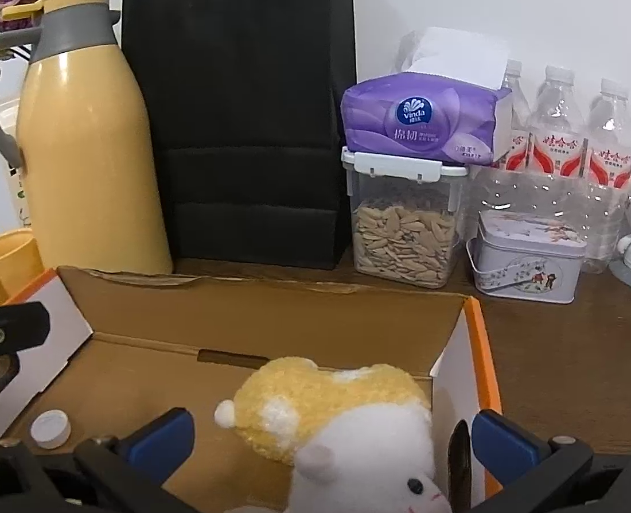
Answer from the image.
(1) Check which of the box at (483, 357) and the tin at (529, 256) is farther from the camera.
Options: the tin | the box
Solution: the tin
(2) I'm wondering how far the tin at (529, 256) is from the box at (483, 357).
Options: 32.1 cm | 48.9 cm | 21.1 cm | 74.5 cm
Solution: 21.1 cm
(3) What's the depth to pixel (334, 139)?
Options: 15.6 cm | 24.6 cm | 9.9 cm | 38.9 cm
Solution: 38.9 cm
